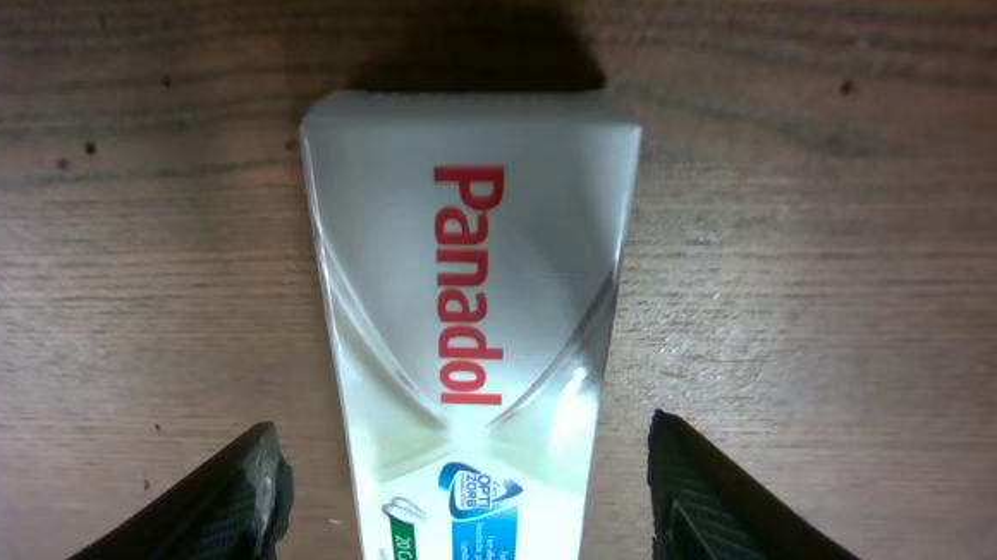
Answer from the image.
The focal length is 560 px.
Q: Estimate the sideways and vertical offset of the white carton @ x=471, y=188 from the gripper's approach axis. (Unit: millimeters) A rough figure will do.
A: 5 mm to the right, 43 mm up.
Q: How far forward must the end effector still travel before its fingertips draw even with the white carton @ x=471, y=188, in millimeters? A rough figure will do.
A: 12 mm.
